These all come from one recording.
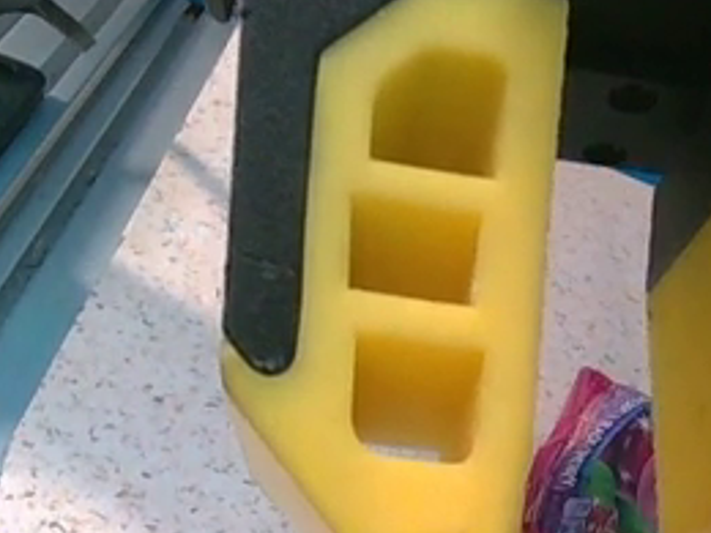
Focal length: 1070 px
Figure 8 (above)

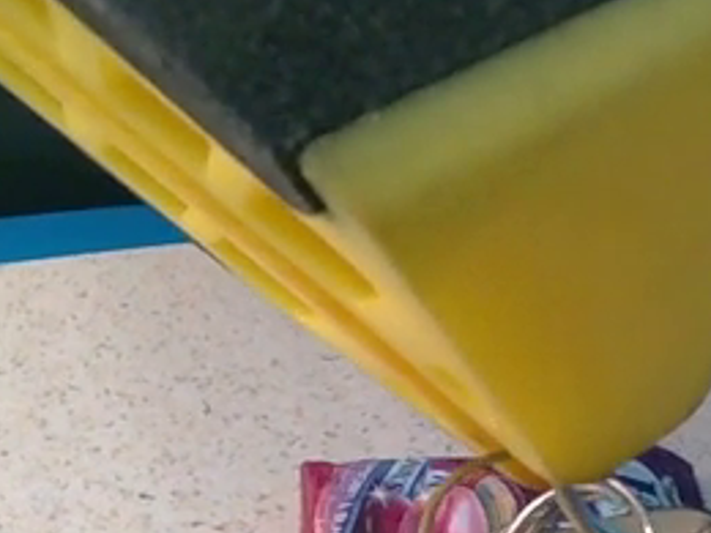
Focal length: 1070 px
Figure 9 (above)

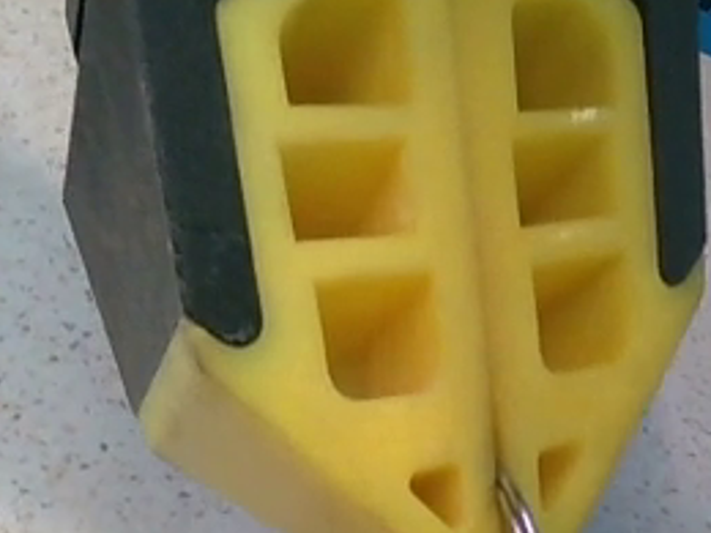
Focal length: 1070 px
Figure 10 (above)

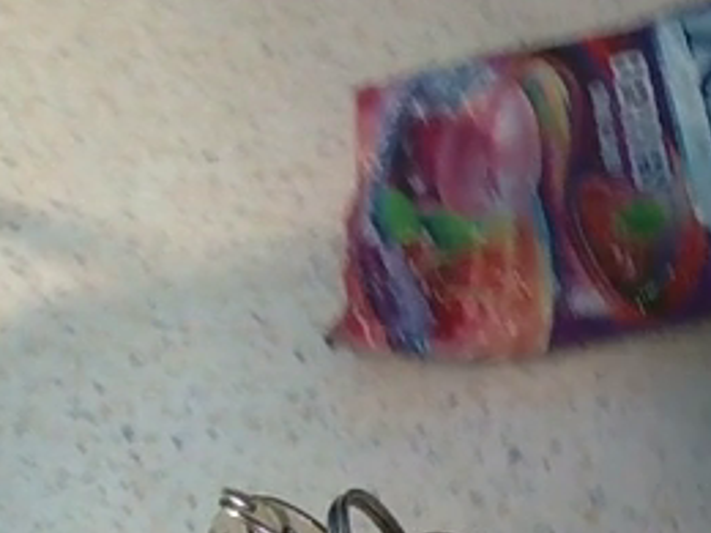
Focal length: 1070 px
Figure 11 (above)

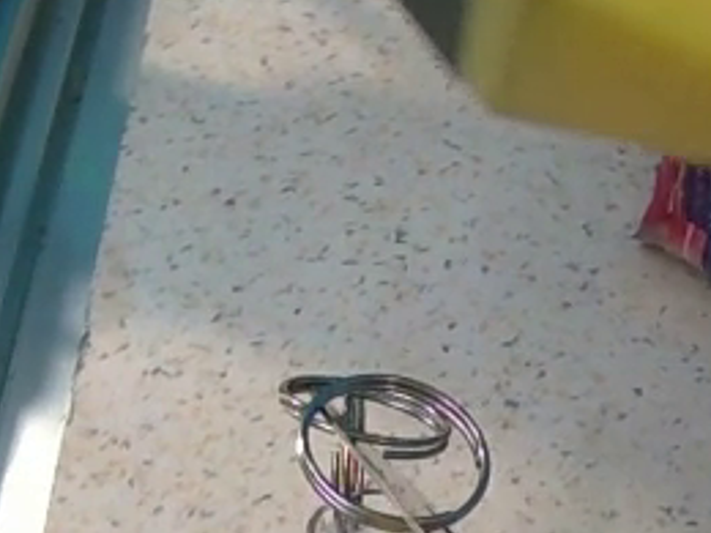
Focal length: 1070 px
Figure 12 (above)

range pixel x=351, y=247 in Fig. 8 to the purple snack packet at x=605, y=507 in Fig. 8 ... 29.6 cm
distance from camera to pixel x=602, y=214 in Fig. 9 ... 6.1 cm
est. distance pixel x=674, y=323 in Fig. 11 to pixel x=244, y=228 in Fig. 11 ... 16.1 cm
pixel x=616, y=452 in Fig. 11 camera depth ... 27.8 cm
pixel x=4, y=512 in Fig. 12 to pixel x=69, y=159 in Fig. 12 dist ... 12.9 cm
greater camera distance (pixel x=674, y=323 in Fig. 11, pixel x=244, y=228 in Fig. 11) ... Pixel x=244, y=228 in Fig. 11
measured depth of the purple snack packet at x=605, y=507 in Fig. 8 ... 36.2 cm
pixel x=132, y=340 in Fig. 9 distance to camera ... 52.6 cm
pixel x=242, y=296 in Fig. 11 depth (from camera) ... 36.5 cm
